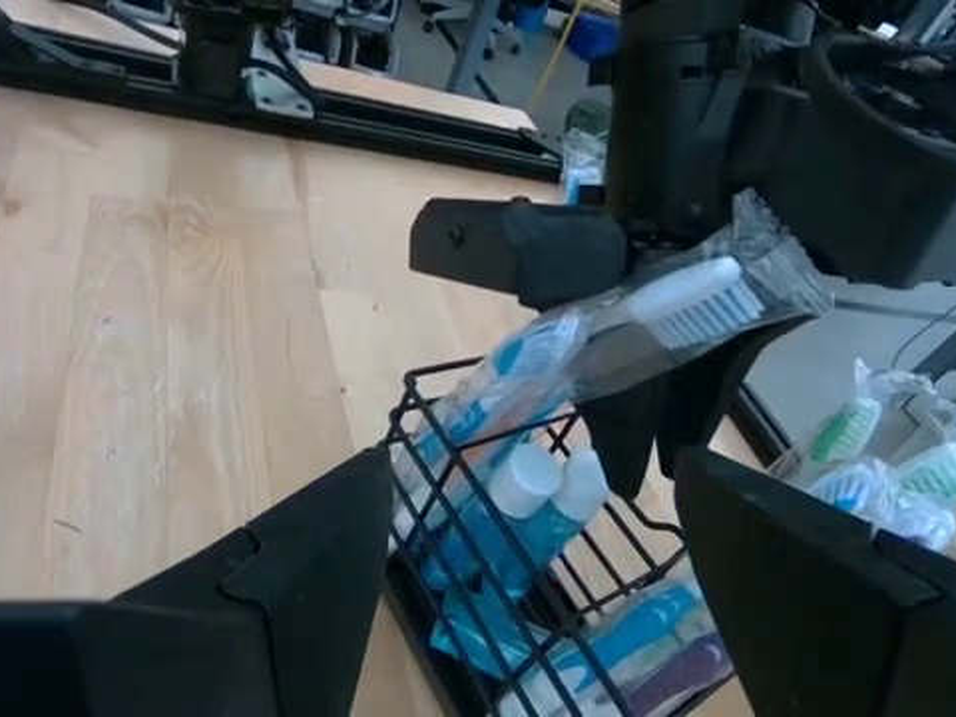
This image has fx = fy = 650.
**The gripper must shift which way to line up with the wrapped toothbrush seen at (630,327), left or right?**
right

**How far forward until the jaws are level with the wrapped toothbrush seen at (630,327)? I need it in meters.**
about 0.065 m

